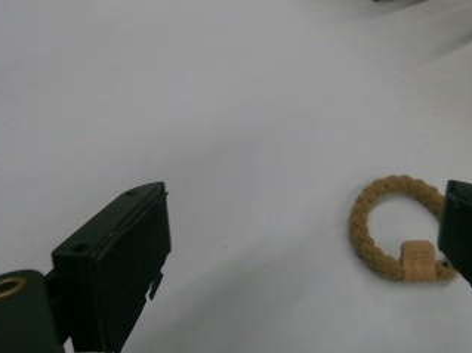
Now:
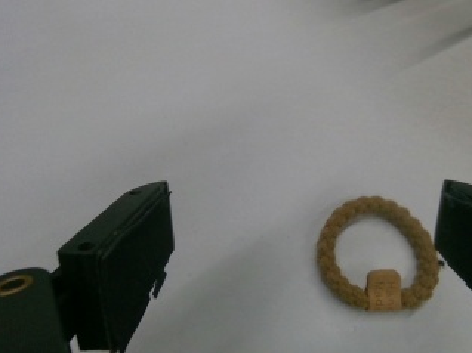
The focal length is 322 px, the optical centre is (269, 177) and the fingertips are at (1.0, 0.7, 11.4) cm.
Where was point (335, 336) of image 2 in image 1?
[370, 305]
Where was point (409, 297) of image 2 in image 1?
[443, 268]
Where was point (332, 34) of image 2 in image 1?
[349, 34]
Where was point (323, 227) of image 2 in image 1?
[355, 203]
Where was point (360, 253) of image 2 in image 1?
[392, 226]
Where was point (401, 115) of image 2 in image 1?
[422, 105]
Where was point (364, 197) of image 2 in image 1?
[393, 175]
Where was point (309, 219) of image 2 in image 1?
[339, 199]
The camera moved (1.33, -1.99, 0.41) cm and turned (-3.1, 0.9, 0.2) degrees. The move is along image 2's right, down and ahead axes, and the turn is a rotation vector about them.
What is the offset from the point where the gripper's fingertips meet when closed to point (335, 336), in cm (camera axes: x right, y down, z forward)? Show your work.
In image 1: (370, 305)
Lens distortion: small
Without the rotation = (370, 305) rotated by (3.1, -0.9, -0.2) degrees = (363, 284)
Disparity in y = 284 - 336 = -52 px
Pixels from centre = 284 - 177 = 107 px
Depth = (focal length · move down - pixels from centre · move ahead) / disparity = (322 · (-1.99) - 107 · 0.41) / (-52) = (-640.78 - 43.87) / (-52) = -684.65 / (-52) = 13.2 cm
Right of the camera = (x - centre x) · depth / focal length = (335 - 269) · 13.2 / 322 = 2.7 cm
Down from the camera = (y - centre y) · depth / focal length = (336 - 177) · 13.2 / 322 = 6.5 cm
Offset = (right, down, depth) - fingertips = (2.7, 6.5, 13.2) - (1.0, 0.7, 11.4) = (1.7, 5.8, 1.8) cm
Would the fingertips close on that exact spot? no
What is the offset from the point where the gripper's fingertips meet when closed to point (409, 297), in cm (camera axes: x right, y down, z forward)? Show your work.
In image 1: (443, 268)
Lens distortion: small
Without the rotation = (443, 268) rotated by (3.1, -0.9, -0.2) degrees = (435, 248)
Disparity in y = 248 - 297 = -49 px
Pixels from centre = 248 - 177 = 71 px
Depth = (focal length · move down - pixels from centre · move ahead) / disparity = (322 · (-1.99) - 71 · 0.41) / (-49) = (-640.78 - 29.11) / (-49) = -669.89 / (-49) = 13.7 cm
Right of the camera = (x - centre x) · depth / focal length = (409 - 269) · 13.7 / 322 = 6.0 cm
Down from the camera = (y - centre y) · depth / focal length = (297 - 177) · 13.7 / 322 = 5.1 cm
Offset = (right, down, depth) - fingertips = (6.0, 5.1, 13.7) - (1.0, 0.7, 11.4) = (5.0, 4.4, 2.3) cm
Would the fingertips close on that exact spot? no
